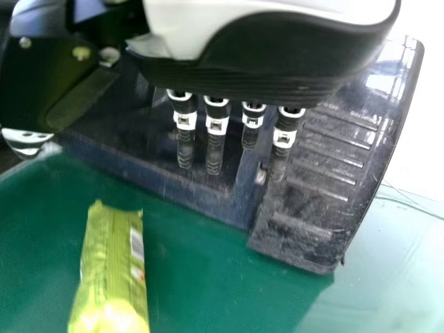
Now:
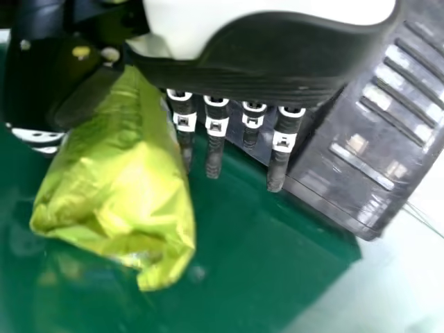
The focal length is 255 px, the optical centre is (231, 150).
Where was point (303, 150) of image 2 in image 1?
[255, 221]
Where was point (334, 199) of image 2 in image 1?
[288, 250]
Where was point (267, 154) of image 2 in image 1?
[237, 220]
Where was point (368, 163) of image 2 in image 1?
[305, 222]
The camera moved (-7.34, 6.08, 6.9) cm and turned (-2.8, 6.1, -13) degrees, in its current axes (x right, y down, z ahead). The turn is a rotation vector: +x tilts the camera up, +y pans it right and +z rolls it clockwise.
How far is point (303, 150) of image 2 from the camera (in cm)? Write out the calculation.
Same point in image 1: (255, 221)
Lens distortion: small
Corrected for the turn = (255, 221) rotated by (2.8, -6.1, 13) degrees = (213, 208)
Shift in x = 213 - 303 = -90 px
Pixels from centre = 213 - 231 = -18 px
Depth = (focal length * move right - pixels from centre * move ahead) / shift = (255 * (-7.34) - (-18) * 6.9) / (-90) = (-1871.7 - (-124.2)) / (-90) = -1747.5 / (-90) = 19.4 cm
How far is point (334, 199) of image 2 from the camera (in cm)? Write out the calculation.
Same point in image 1: (288, 250)
Lens distortion: too large to triangulate
Estimated depth ≈ 19.0 cm
